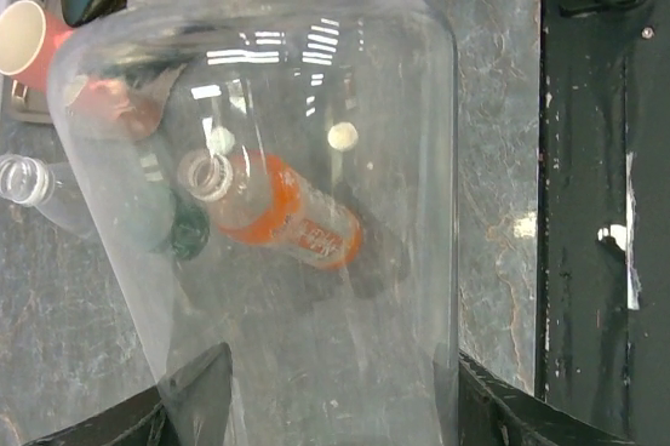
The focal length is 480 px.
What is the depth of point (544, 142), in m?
0.406
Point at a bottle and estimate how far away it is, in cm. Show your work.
Pixel: (39, 184)
Edge pixels: (40, 211), (65, 163)
Size in pixels = √((65 - 40)² + (211 - 163)²) = 54 px
Actual size ≈ 3.8 cm
Distance = focal length · actual size / size in pixels = 480 · 3.8 / 54 = 33.8 cm
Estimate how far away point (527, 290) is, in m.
0.402
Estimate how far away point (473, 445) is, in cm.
10.6
